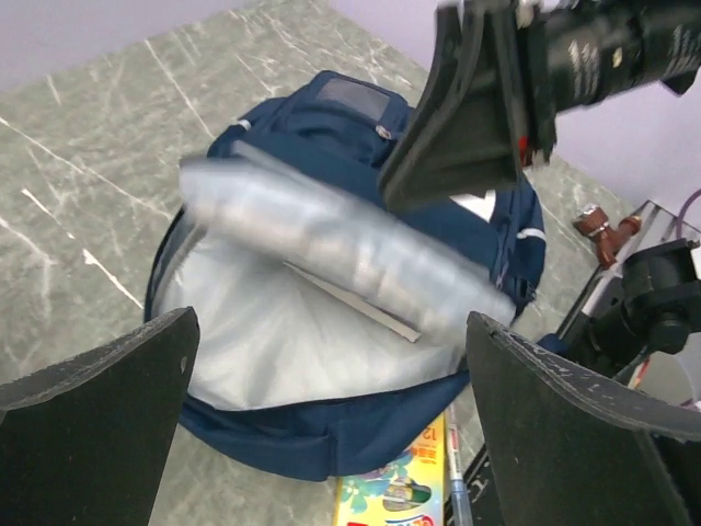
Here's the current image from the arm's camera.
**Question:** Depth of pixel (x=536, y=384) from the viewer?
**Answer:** 9.3 centimeters.

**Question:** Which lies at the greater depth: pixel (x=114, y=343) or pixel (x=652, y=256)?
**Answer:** Pixel (x=652, y=256).

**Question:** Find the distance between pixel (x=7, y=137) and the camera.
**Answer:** 55.6 centimeters.

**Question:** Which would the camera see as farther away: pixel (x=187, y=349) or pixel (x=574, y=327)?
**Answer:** Pixel (x=574, y=327).

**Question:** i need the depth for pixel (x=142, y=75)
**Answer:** 66.0 centimeters.

